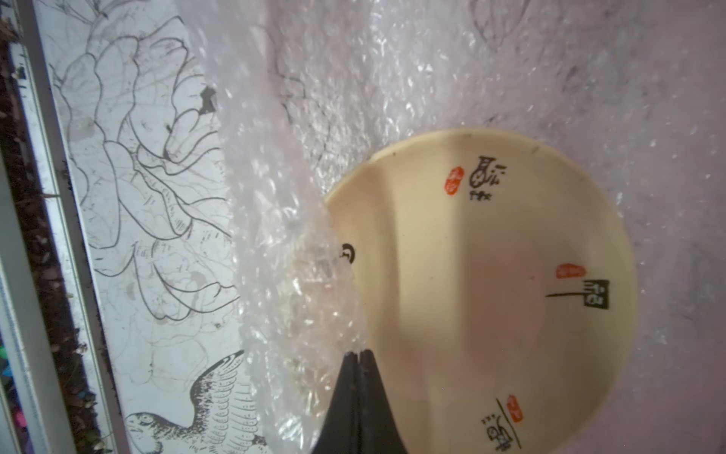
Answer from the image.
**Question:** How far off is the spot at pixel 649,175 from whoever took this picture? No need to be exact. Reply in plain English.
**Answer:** It's 0.12 metres away.

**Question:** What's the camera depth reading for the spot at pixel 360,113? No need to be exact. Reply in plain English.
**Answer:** It's 0.12 metres away.

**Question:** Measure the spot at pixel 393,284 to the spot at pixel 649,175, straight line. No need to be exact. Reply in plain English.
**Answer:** I'd say 0.13 metres.

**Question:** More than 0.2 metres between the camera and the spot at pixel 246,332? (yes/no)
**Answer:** No.

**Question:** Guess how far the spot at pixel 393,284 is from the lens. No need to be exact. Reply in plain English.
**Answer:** I'd estimate 0.13 metres.

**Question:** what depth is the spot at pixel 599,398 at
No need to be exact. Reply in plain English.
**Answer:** The spot at pixel 599,398 sits about 0.12 metres away.

